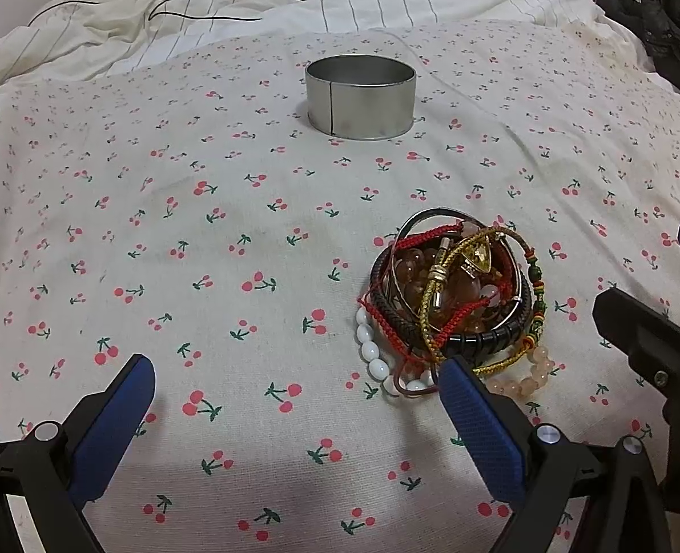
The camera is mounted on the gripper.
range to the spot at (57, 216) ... 0.224 meters
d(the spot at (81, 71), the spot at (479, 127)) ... 0.686 meters
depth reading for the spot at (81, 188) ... 0.241 meters
